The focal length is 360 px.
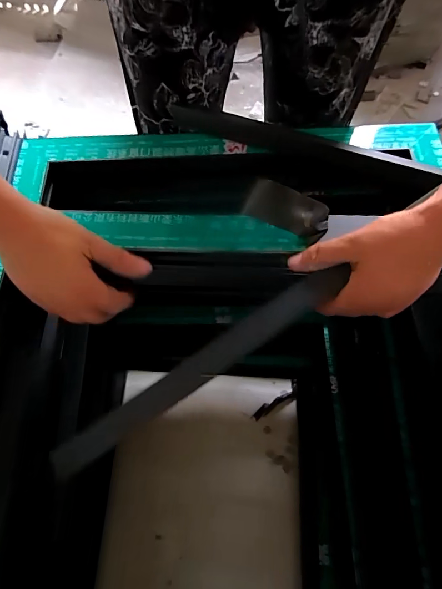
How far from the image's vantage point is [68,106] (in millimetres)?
1387

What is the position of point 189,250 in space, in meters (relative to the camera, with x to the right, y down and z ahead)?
(-0.032, -0.044, 0.359)

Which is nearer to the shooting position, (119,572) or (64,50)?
(119,572)

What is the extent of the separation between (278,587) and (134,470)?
0.395 metres

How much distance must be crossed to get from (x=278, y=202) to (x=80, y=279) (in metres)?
0.202

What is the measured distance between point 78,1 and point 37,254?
1.986 m

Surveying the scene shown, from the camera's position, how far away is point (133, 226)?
14.36 inches

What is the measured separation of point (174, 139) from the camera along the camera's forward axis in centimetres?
50.0

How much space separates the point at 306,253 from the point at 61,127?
140.3 cm

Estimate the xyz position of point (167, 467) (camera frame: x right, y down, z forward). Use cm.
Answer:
(-13.0, 42.2, 87.2)

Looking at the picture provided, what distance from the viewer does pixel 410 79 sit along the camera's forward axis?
1.380 m

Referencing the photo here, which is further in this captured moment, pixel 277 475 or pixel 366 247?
pixel 277 475

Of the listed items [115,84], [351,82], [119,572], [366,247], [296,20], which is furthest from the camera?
[115,84]

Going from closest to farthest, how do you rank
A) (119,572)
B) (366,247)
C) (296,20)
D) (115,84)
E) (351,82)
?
(366,247) → (296,20) → (351,82) → (119,572) → (115,84)

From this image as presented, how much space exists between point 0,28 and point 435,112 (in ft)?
6.330

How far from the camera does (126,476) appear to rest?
2.814ft

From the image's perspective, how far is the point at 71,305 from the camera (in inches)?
12.82

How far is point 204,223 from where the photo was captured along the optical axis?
367 millimetres

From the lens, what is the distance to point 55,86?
4.516ft

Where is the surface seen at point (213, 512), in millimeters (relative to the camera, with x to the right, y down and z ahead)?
(-17, 504, 824)

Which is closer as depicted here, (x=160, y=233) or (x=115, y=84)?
(x=160, y=233)

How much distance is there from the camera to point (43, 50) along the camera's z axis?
5.251 ft

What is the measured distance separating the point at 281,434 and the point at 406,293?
0.677 metres
